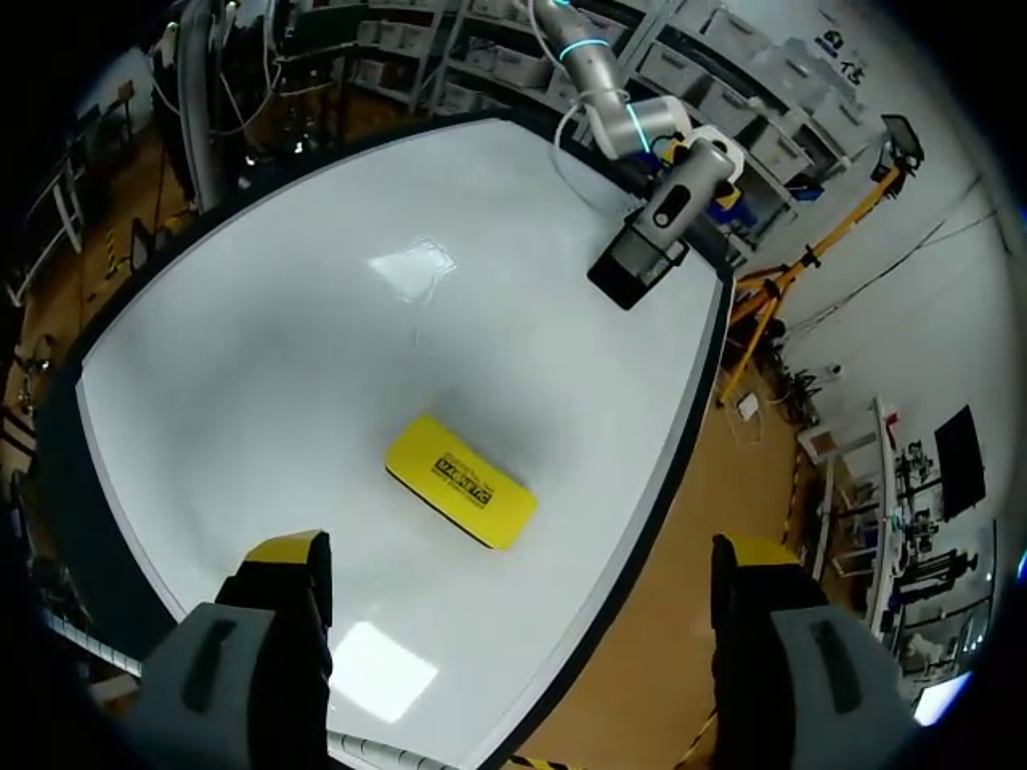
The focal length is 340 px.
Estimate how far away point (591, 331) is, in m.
0.367
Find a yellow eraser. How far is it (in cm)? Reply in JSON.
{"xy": [483, 501], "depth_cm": 22.8}
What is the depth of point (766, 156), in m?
0.980
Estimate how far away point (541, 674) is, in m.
0.205
